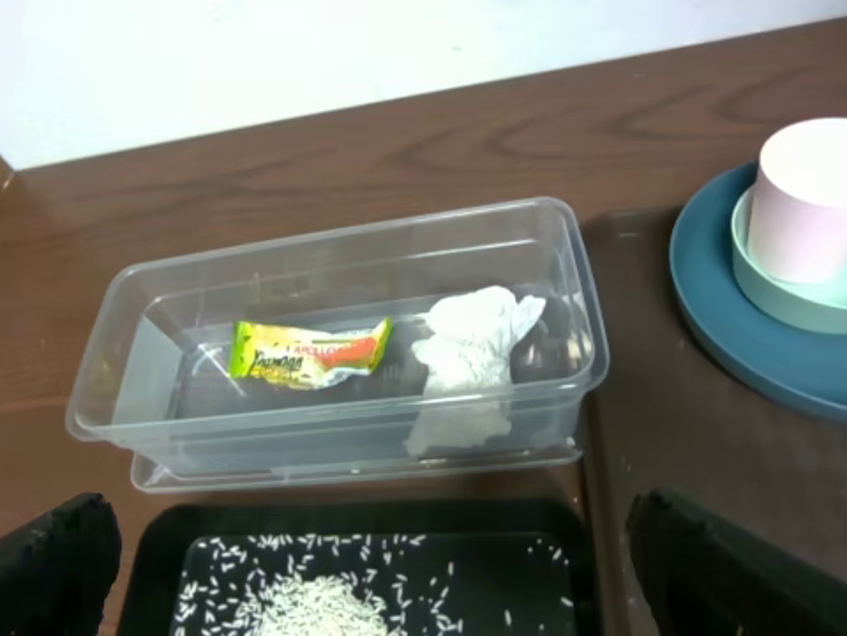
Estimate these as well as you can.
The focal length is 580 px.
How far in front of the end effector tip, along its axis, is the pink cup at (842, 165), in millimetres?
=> That'd be 285 millimetres.
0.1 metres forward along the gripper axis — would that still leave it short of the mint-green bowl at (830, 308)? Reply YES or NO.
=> YES
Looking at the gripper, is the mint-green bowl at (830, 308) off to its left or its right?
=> Right, judging by the image.
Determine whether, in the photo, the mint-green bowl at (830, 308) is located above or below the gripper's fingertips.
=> The mint-green bowl at (830, 308) appears above the gripper's fingertips in the photo.
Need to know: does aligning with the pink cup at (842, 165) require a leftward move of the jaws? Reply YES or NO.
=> NO
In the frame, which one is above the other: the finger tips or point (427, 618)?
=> The finger tips appear above point (427, 618) in the frame.
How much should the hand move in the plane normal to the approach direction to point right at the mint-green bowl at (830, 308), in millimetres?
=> The gripper should go 267 millimetres right and 67 millimetres down.
